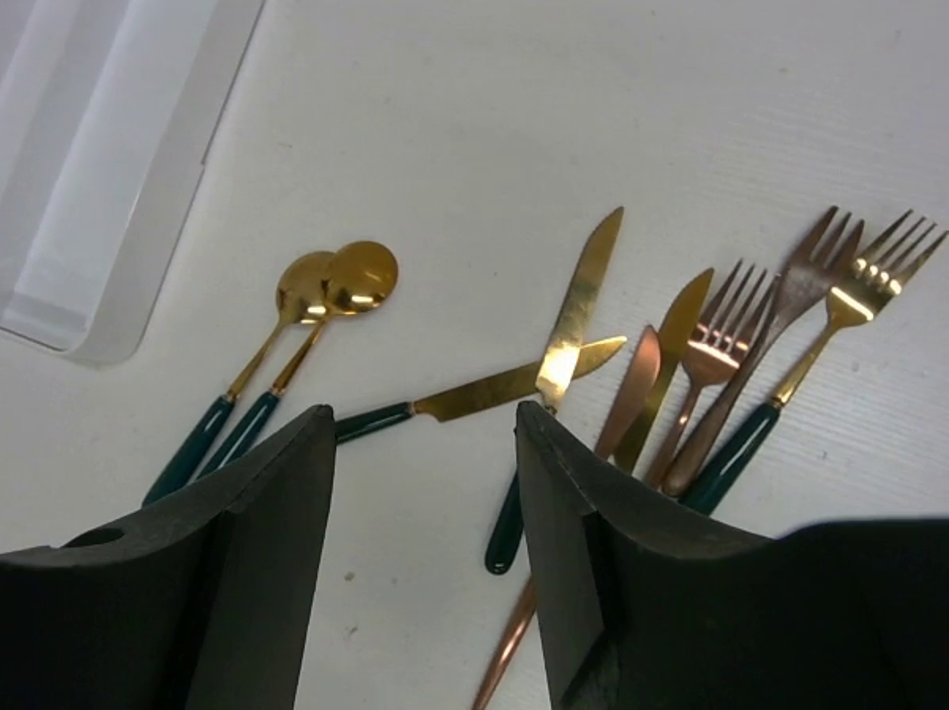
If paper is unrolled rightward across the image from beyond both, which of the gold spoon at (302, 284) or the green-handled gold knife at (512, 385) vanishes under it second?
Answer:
the green-handled gold knife
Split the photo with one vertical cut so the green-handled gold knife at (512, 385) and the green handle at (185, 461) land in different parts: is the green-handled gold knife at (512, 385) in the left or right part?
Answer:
right
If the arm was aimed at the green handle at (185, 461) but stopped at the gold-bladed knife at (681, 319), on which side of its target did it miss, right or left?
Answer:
right
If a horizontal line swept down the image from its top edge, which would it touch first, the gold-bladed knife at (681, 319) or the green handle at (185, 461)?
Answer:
the gold-bladed knife
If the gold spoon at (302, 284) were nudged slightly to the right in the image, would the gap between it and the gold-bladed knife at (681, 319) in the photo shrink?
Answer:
yes
